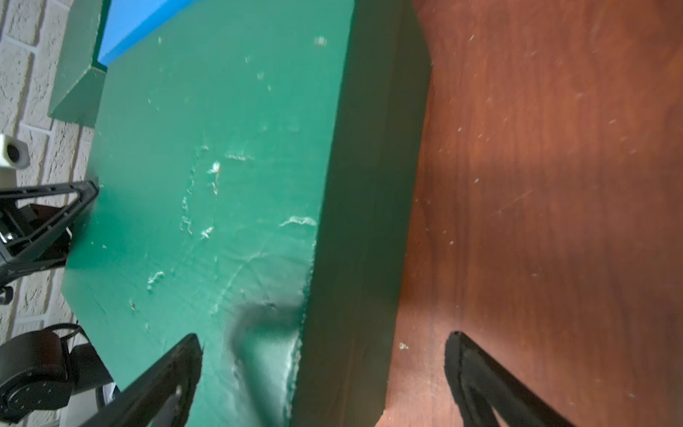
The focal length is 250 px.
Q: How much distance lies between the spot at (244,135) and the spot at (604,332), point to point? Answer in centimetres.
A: 19.6
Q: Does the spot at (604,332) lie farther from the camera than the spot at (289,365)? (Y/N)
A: Y
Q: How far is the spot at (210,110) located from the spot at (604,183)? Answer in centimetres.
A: 21.4
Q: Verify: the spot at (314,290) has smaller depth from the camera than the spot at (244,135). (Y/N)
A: Y
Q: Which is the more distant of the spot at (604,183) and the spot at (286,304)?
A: spot at (604,183)
